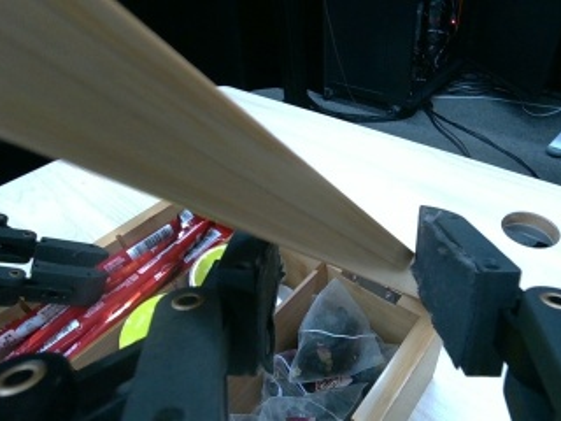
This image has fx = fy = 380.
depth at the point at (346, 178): 43 centimeters
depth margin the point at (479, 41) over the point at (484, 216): 144 centimeters
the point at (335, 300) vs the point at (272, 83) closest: The point at (335, 300)
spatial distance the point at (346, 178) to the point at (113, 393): 39 centimeters
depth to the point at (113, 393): 6 centimeters
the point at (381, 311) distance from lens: 22 centimeters
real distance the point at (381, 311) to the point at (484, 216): 21 centimeters
